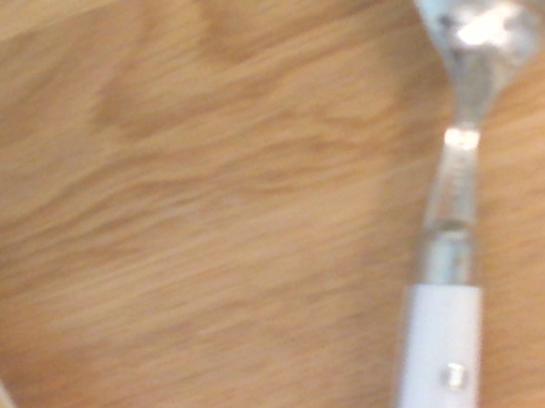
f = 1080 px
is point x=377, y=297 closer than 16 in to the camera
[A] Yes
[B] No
A
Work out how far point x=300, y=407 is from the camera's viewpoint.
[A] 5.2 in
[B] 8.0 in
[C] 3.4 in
B
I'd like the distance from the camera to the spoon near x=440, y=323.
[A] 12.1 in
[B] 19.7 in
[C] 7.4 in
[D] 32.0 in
C
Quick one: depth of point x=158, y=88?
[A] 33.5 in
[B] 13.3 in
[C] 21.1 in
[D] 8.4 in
D
